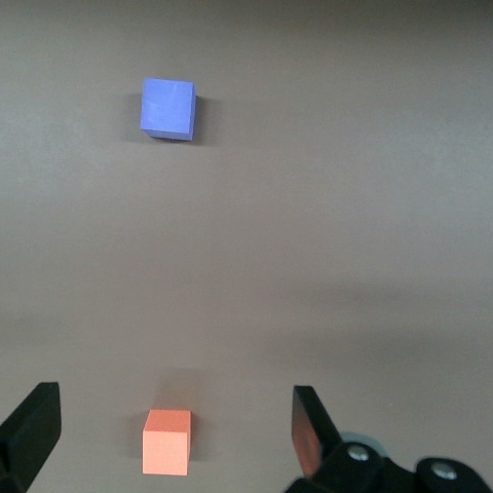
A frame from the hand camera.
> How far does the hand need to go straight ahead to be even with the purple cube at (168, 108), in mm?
About 333 millimeters.
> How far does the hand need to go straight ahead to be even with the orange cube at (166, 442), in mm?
About 344 millimeters.
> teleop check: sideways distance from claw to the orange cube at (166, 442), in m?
Left: 0.039 meters.
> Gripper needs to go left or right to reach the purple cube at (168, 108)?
Left.
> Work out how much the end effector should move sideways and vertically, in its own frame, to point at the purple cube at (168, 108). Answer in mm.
Left: 30 millimeters, up: 189 millimeters.
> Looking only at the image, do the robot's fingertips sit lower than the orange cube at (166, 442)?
No.
